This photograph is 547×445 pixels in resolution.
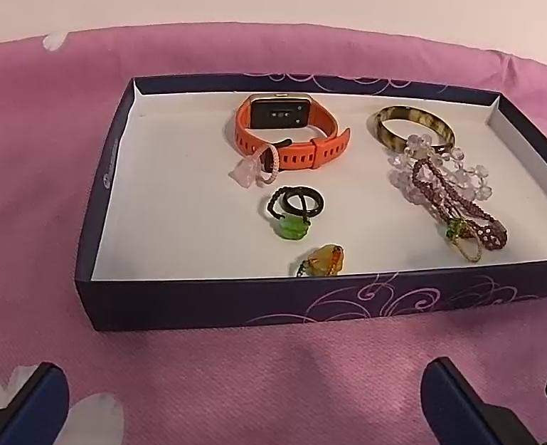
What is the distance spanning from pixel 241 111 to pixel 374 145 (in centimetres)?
9.2

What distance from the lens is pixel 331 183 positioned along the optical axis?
254 mm

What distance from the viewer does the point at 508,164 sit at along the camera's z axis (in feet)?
0.975

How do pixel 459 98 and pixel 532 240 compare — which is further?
pixel 459 98

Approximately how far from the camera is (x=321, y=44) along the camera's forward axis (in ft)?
1.175

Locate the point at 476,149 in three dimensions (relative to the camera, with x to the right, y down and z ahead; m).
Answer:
(0.156, -0.057, 0.306)

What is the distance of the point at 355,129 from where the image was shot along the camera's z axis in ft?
0.993

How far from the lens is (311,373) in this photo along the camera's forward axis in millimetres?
164

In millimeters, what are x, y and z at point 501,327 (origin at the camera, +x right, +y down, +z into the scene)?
(111, 49, 186)

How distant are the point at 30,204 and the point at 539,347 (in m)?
0.283

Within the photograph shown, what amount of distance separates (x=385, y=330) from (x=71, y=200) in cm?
18.0

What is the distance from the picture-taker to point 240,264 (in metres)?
0.202

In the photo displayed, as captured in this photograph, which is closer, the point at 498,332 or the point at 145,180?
the point at 498,332

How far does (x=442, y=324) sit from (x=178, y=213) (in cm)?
14.1

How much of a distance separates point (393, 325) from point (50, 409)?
5.65 inches

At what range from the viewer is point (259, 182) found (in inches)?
9.79

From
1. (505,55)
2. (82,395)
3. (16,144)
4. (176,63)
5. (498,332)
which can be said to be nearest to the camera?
(82,395)

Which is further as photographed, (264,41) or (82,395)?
(264,41)

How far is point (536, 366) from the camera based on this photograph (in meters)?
0.171

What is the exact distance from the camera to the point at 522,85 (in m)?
0.393

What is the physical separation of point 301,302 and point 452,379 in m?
0.084

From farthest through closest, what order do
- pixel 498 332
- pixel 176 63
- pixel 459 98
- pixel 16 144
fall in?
pixel 176 63 → pixel 459 98 → pixel 16 144 → pixel 498 332

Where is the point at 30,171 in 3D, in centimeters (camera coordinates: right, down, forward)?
(-15.5, -3.5, 25.0)
